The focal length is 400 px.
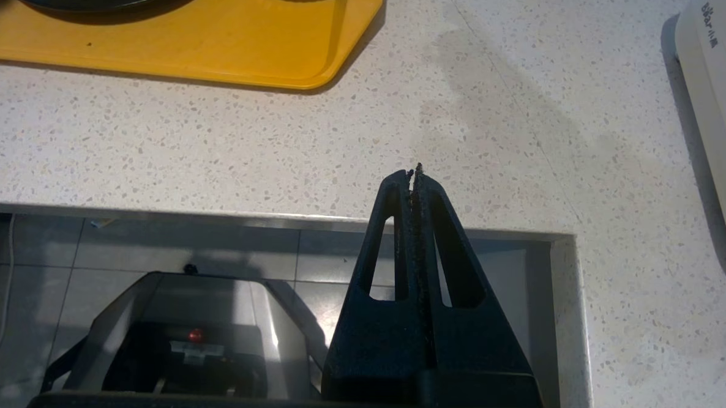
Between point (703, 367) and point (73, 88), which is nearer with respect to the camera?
point (703, 367)

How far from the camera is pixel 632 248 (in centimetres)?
27.0

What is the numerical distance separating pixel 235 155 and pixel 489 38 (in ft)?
0.703

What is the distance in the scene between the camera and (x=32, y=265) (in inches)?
43.46

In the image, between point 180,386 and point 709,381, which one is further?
point 180,386

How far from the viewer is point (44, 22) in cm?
30.4

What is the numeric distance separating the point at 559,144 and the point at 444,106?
0.090 meters

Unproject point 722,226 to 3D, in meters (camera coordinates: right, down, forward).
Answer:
(0.262, 0.016, 0.277)

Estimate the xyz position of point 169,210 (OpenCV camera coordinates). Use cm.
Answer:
(-13.2, 0.5, 27.0)

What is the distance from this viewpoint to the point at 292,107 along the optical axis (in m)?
0.288

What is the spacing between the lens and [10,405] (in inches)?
39.47

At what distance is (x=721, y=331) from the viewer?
25.9 cm

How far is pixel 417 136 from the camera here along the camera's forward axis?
28.4cm

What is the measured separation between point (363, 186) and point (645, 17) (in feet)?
0.910

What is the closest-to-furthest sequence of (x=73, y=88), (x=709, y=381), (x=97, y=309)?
(x=709, y=381)
(x=73, y=88)
(x=97, y=309)

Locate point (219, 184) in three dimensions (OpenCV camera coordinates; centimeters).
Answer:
(-10.0, -1.4, 27.3)

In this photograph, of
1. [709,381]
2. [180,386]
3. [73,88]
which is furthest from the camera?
[180,386]

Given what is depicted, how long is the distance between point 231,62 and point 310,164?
10.3cm

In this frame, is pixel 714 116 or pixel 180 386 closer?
pixel 714 116

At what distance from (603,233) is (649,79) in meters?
0.136

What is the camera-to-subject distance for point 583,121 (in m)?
0.292

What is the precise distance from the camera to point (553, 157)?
28.3 centimetres

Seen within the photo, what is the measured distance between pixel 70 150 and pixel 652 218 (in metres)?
0.418
